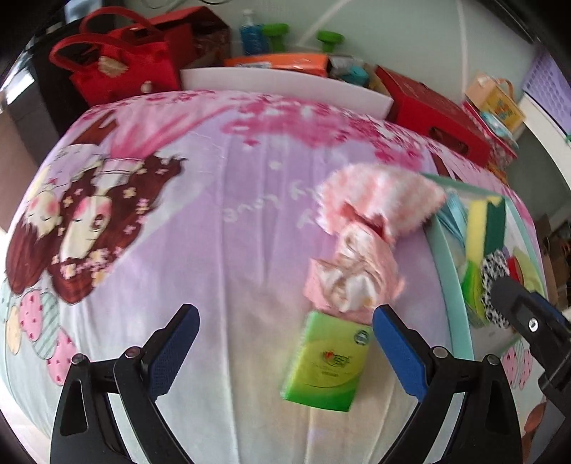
closest between the spot at (x=154, y=95) and the spot at (x=126, y=184)	spot at (x=126, y=184)
closest between the spot at (x=343, y=374) and the spot at (x=191, y=142)	spot at (x=343, y=374)
closest between the spot at (x=254, y=75) and the spot at (x=206, y=419)	spot at (x=206, y=419)
depth to the spot at (x=228, y=268) (cm)	16.6
